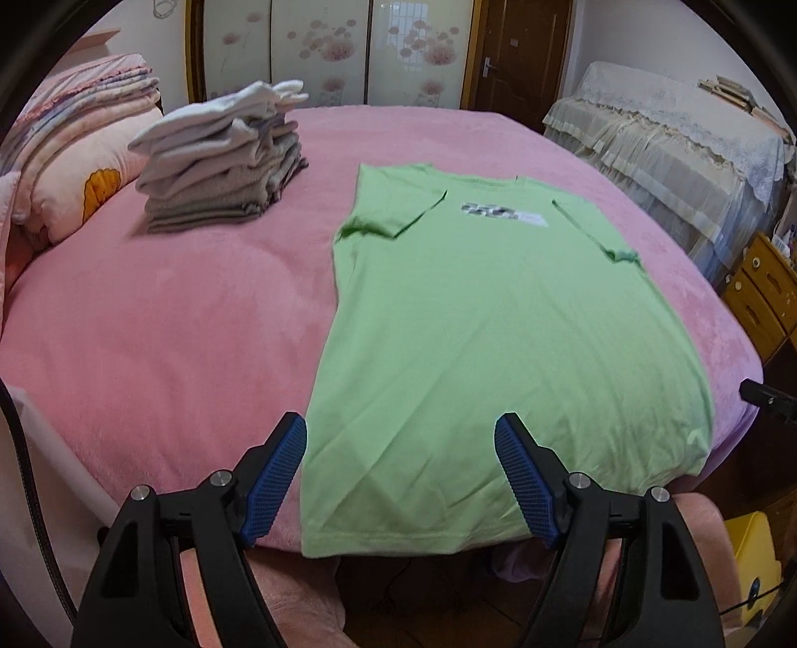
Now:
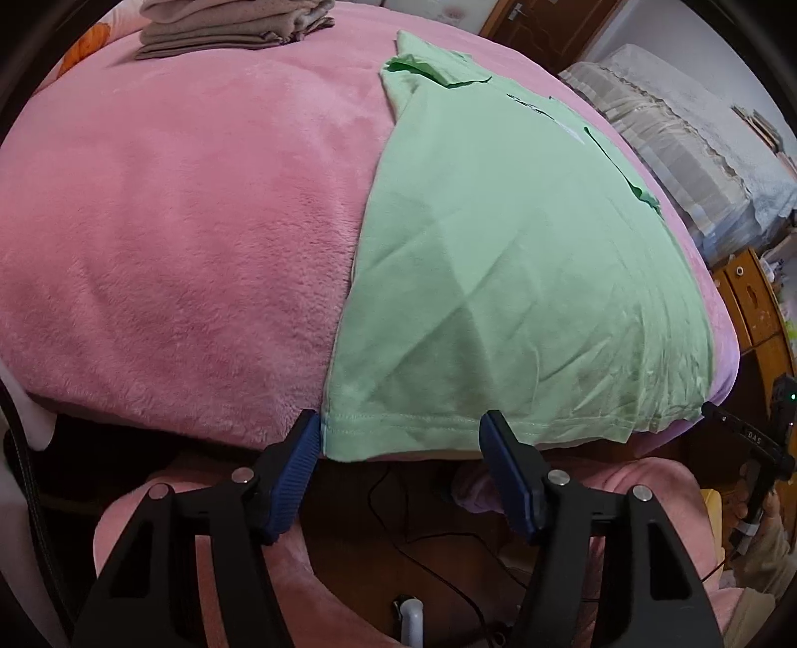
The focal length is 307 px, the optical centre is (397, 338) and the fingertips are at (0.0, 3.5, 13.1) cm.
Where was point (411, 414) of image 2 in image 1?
[355, 532]
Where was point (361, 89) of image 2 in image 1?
[316, 278]
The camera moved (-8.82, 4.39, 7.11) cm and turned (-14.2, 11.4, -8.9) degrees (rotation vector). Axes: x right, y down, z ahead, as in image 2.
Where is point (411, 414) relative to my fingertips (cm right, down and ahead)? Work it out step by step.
In image 1: (355, 532)
Lens distortion: too large to triangulate
Estimated depth ≈ 11.0 cm
Right of the camera = (x − centre x) × depth / focal length = (411 − 397) × 11.0 / 307 = 0.5 cm
Down from the camera = (y − centre y) × depth / focal length = (414 − 338) × 11.0 / 307 = 2.7 cm
Offset = (right, down, depth) − fingertips = (0.5, 2.7, 11.0) − (0.0, 3.5, 13.1) = (0.5, -0.8, -2.1) cm
Between the fingers? maybe
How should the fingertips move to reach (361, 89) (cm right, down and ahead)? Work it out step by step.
In image 1: (316, 278)
Lens distortion: large, but it has little effect on this depth
Corrected for the turn = (316, 278) rotated by (14.2, -11.4, 8.9) degrees = (254, 165)
Disparity in x = 254 − 361 = -107 px
Pixels from centre = 254 − 397 = -143 px
Depth = (focal length × move right − pixels from centre × move ahead) / disparity = (307 × (-8.82) − (-143) × 7.11) / (-107) = (-2707.74 − (-1016.73)) / (-107) = -1691.01 / (-107) = 15.8 cm
Right of the camera ≈ -2.4 cm
Down from the camera ≈ -17.0 cm
Offset = (right, down, depth) − fingertips = (-2.4, -17.0, 15.8) − (0.0, 3.5, 13.1) = (-2.4, -20.5, 2.7) cm
Between the fingers? no
